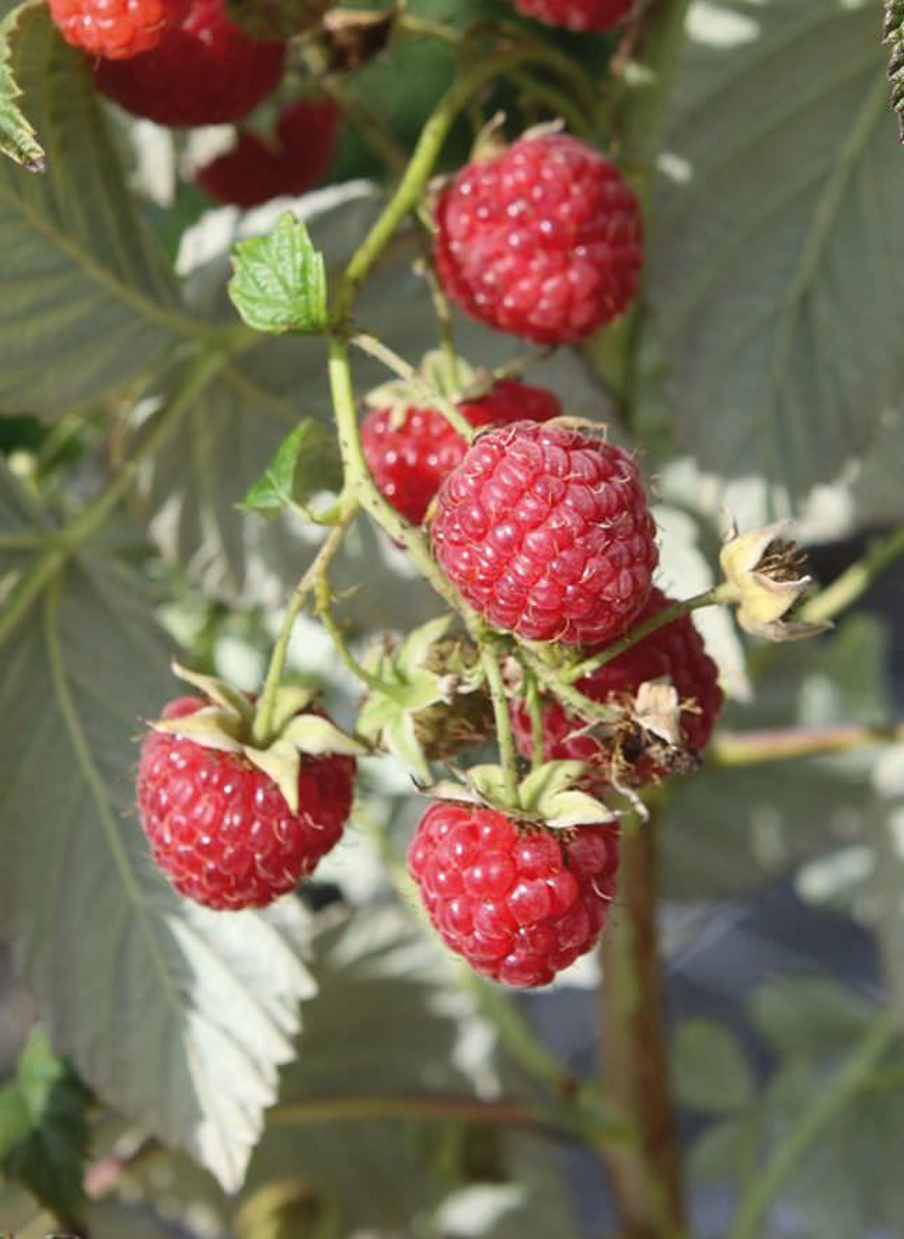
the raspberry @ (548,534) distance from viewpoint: 21 cm
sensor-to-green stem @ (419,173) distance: 24 cm
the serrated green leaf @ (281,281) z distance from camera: 22 cm
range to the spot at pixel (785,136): 29 cm
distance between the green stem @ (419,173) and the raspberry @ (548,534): 5 cm
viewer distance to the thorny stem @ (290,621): 22 cm
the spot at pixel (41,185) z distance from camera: 26 cm
